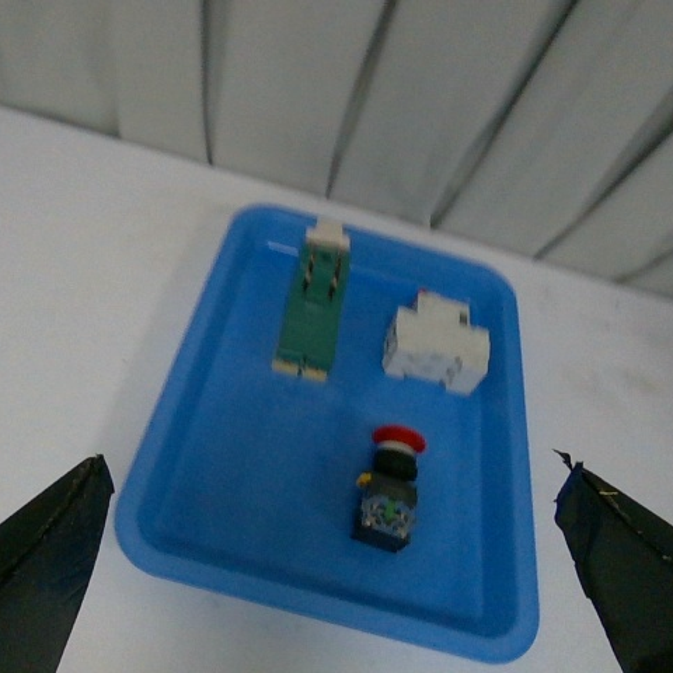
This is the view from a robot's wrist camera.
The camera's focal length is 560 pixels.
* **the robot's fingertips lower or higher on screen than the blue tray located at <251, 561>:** Higher.
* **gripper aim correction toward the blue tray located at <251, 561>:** Left by 2.5 cm, down by 22.1 cm.
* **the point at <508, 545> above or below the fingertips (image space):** Below.
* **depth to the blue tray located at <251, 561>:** 34.8 cm.
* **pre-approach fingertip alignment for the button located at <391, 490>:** Right by 6.4 cm, down by 18.8 cm.
